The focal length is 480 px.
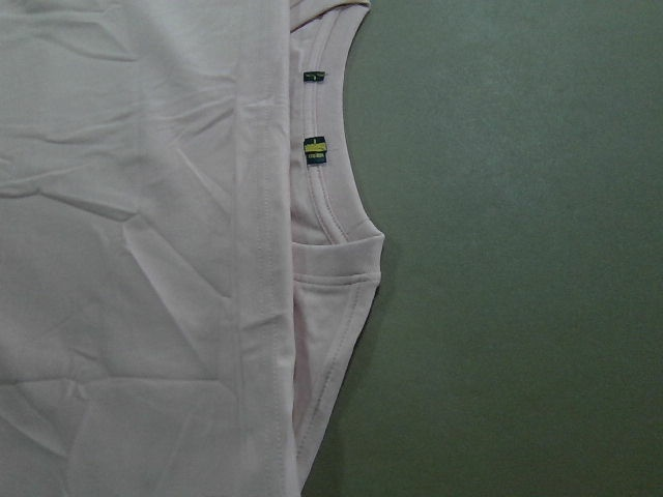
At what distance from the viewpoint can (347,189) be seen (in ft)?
0.828

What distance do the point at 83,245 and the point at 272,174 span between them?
117mm

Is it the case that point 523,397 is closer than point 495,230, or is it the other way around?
point 523,397

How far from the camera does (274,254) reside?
24.6 cm

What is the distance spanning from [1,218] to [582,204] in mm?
328

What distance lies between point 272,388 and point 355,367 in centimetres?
4.0

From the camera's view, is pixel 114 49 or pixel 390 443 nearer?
pixel 390 443

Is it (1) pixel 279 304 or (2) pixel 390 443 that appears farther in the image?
(1) pixel 279 304

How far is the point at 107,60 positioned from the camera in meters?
0.321

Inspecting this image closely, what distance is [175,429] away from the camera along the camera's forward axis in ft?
0.745

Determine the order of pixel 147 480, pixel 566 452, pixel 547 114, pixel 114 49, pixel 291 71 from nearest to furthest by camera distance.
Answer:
pixel 566 452 → pixel 147 480 → pixel 547 114 → pixel 291 71 → pixel 114 49

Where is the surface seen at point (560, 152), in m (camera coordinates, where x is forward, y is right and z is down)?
(0.237, 0.113, -0.047)

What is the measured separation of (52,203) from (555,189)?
0.929ft

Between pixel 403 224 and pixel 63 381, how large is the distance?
0.193 meters

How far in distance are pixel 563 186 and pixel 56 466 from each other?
0.281m

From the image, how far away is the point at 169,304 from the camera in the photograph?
25.0 cm

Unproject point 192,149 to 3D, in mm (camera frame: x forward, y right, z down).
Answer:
(281, -82, -57)

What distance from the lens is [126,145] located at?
292mm

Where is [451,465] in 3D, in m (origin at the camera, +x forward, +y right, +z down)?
(0.201, 0.050, 0.092)

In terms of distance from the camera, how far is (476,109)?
25.4 cm

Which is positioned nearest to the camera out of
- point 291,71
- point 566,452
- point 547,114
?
point 566,452

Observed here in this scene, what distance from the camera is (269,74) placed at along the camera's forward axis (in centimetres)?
28.7

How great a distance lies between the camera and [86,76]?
0.320m
